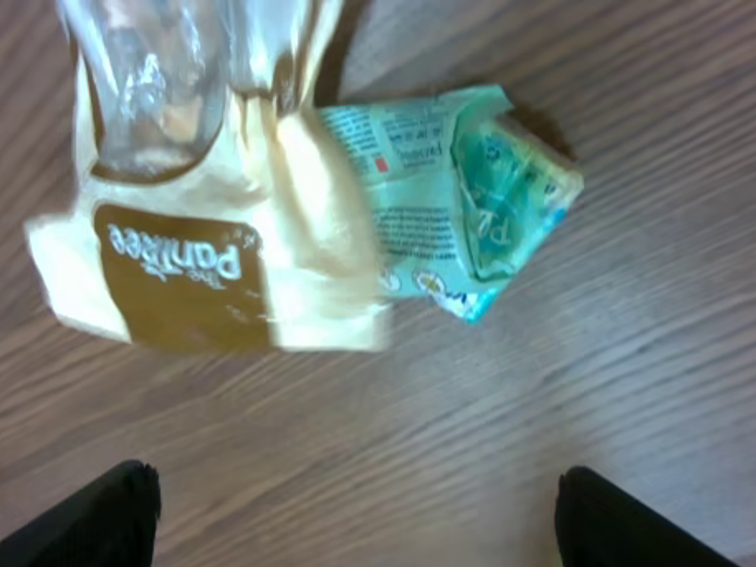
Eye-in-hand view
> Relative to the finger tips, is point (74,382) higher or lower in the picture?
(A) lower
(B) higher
B
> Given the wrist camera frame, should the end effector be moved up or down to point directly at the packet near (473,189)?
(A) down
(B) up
B
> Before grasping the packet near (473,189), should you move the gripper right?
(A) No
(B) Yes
B
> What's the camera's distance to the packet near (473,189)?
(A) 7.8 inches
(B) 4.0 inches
A
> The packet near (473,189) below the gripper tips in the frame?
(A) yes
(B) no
B
